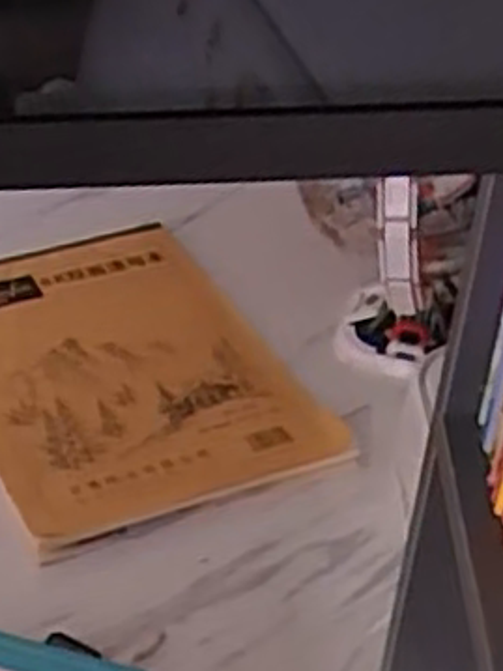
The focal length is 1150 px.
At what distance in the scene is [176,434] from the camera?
0.896 m

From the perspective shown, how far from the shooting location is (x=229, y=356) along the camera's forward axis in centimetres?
98.4

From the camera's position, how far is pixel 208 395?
3.115ft

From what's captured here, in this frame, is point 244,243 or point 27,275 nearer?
point 27,275

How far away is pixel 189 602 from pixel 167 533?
0.215ft

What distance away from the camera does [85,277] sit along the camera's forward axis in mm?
1065

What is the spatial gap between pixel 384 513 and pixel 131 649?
0.223m

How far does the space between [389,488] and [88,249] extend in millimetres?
421

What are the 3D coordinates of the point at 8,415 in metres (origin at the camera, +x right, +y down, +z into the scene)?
(-0.196, 0.065, 0.917)

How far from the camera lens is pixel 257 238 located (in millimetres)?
1232

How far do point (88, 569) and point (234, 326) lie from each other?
0.287 meters

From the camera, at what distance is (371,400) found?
0.954m

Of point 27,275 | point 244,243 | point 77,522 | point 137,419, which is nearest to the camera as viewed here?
point 77,522

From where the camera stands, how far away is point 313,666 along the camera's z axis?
2.418 ft

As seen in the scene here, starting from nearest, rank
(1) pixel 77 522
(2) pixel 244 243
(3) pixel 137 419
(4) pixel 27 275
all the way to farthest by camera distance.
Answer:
(1) pixel 77 522
(3) pixel 137 419
(4) pixel 27 275
(2) pixel 244 243

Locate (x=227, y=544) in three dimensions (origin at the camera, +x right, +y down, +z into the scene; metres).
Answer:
(-0.017, 0.150, 0.820)

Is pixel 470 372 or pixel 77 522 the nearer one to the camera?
pixel 470 372

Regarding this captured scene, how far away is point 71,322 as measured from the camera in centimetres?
100.7

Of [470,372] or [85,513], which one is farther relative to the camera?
[85,513]

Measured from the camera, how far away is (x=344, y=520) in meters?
0.850

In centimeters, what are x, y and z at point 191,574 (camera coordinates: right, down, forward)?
(-4.2, 16.7, 79.8)

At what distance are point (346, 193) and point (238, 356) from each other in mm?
177

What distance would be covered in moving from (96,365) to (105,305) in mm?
70
